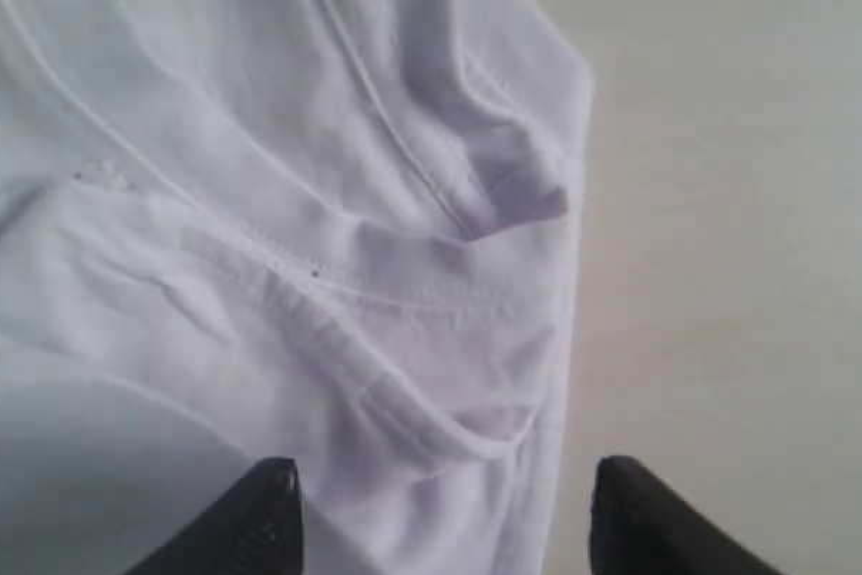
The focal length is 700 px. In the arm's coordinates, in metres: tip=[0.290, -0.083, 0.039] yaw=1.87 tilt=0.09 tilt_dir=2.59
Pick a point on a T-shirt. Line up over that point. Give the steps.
T-shirt: at (344, 312)
Going straight down, the gripper lands at: (434, 402)
Gap right in the image ≈ -0.020 m
Gap up in the image ≈ 0.019 m
Image right, in the arm's axes = (cos(yaw), sin(yaw)) = (cos(1.87), sin(1.87)) = (-0.295, 0.956)
Image up, in the arm's axes = (-sin(yaw), cos(yaw)) = (-0.956, -0.295)
Move = gap right · image right + gap up · image up = -0.020 · (-0.295, 0.956) + 0.019 · (-0.956, -0.295) = (-0.012, -0.025) m
New position = tip + move = (0.290, -0.083) + (-0.012, -0.025) = (0.278, -0.108) m
Length of the move = √((-0.012)² + (-0.025)²) = 0.028 m
Lined up already (within 0.02 m)? 0.028 ≥ 0.02, so no
